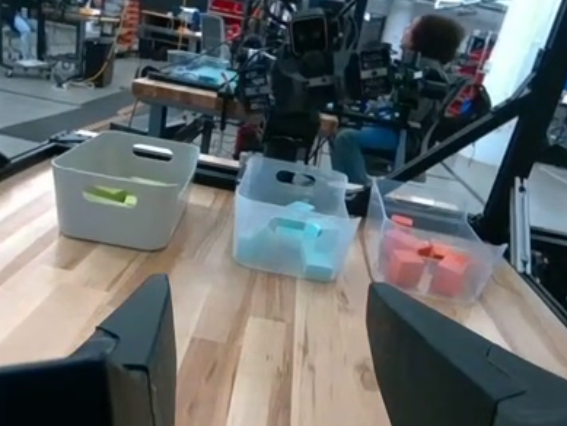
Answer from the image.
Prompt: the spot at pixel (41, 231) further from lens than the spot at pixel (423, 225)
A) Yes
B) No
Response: B

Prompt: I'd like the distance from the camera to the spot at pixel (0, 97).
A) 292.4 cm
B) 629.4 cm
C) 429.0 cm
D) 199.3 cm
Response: C

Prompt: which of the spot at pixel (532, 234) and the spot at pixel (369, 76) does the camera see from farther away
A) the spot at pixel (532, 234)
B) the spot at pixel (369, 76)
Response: A

